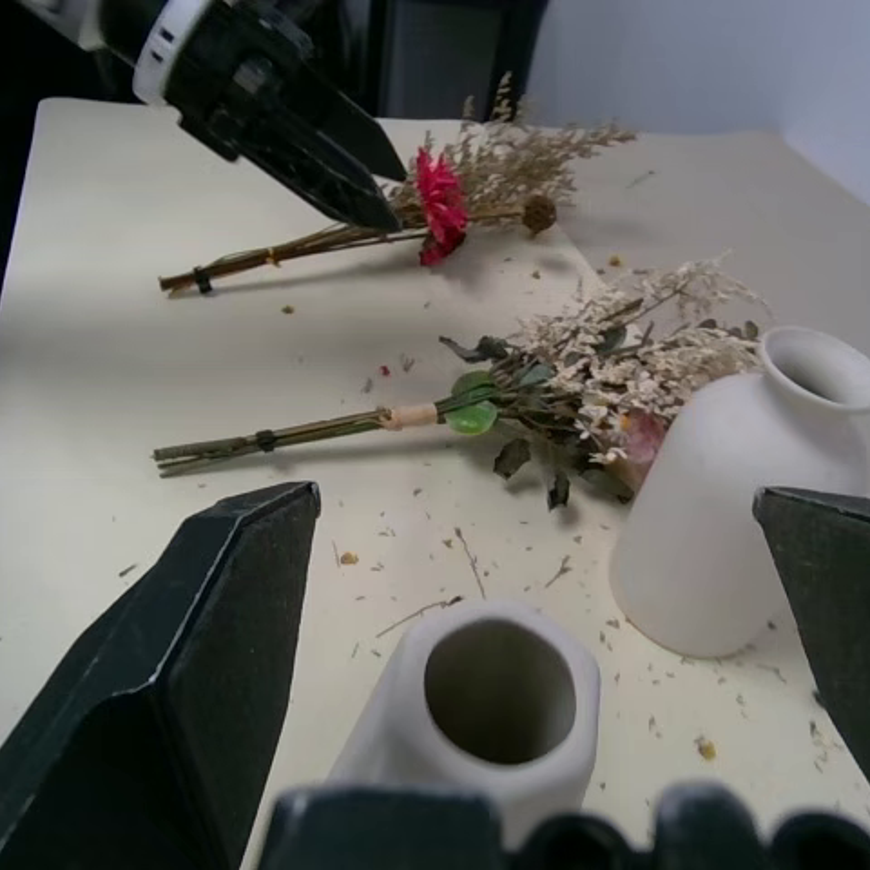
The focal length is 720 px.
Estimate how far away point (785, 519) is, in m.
0.10
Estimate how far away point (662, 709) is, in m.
0.30
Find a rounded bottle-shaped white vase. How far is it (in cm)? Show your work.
Location: (693, 571)
Endpoints: (641, 629), (848, 347)
Apparent span = sqrt((848 - 641)^2 + (629 - 347)^2) = 350 px
Physical span: about 14.7 cm
Depth = focal length * physical span / apparent span = 720 * 14.7 / 350 = 30.2 cm
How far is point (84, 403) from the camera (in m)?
0.36
